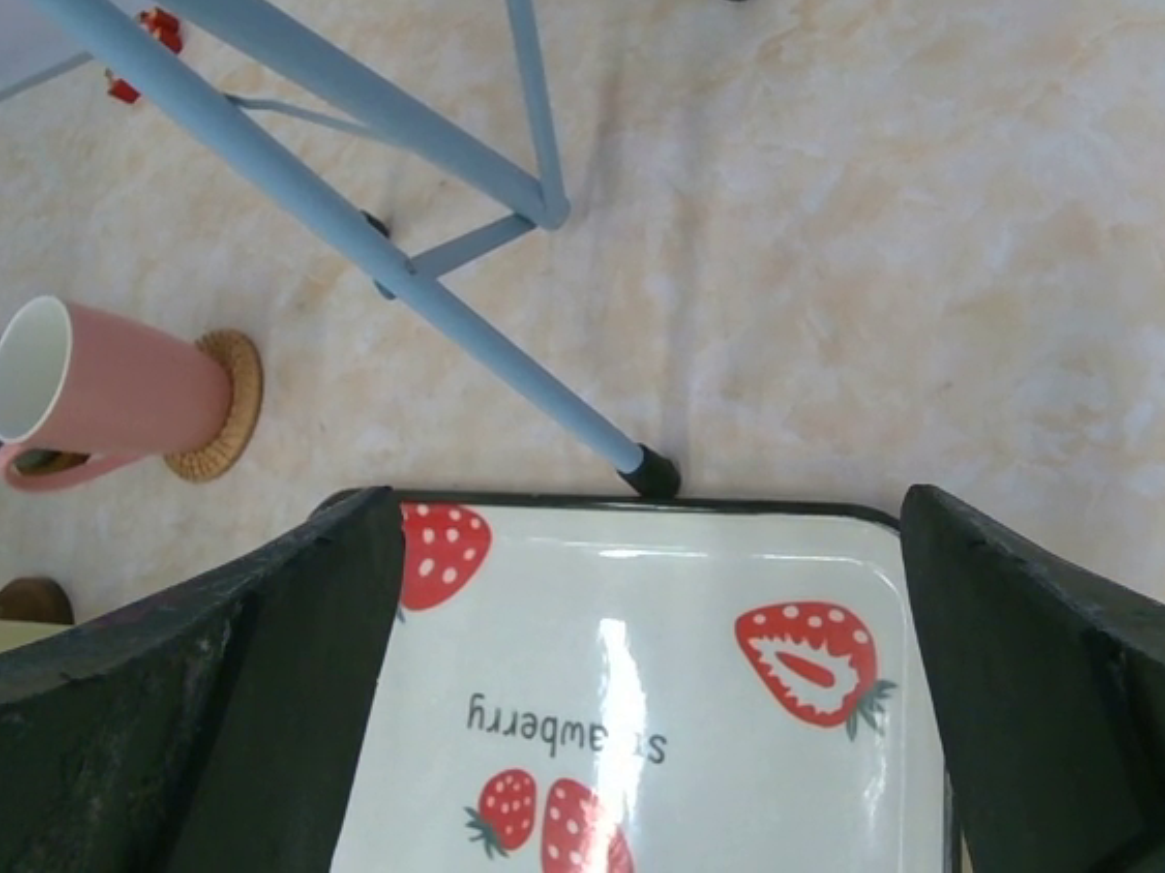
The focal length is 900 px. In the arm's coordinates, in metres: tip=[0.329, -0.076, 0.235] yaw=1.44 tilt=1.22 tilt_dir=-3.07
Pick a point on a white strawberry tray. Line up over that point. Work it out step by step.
White strawberry tray: at (625, 625)
Spot straight below the gripper: (939, 589)
Gap right in the picture ≈ -0.137 m
Gap up in the picture ≈ -0.011 m
Picture right, in the arm's axes = (cos(yaw), sin(yaw)) = (cos(1.44), sin(1.44)) = (0.130, 0.991)
Picture up, in the arm's axes = (-sin(yaw), cos(yaw)) = (-0.991, 0.130)
Move = gap right × picture right + gap up × picture up = -0.137 × (0.130, 0.991) + (-0.011) × (-0.991, 0.130) = (-0.007, -0.137) m
New position = tip + move = (0.329, -0.076) + (-0.007, -0.137) = (0.322, -0.213) m
Distance to move = √((-0.007)² + (-0.137)²) = 0.137 m
Lined up before moving (within 0.02 m)? 0.137 ≥ 0.02, so no
